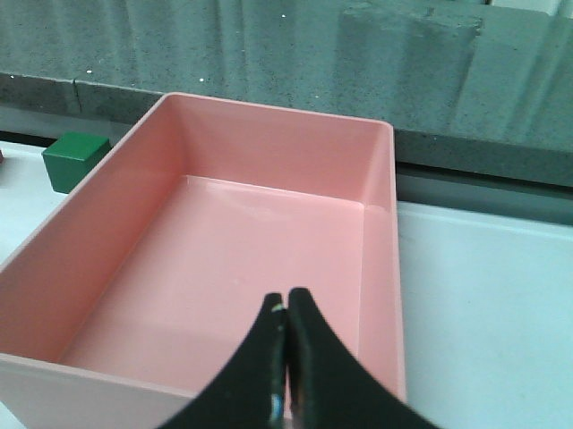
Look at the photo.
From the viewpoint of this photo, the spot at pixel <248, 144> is 480 millimeters away.
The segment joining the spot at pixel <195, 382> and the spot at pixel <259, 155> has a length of 251 millimeters.
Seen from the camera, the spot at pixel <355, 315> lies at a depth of 375 millimeters.
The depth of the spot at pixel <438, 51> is 681 millimeters.
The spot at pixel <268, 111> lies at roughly 454 millimeters from the camera.
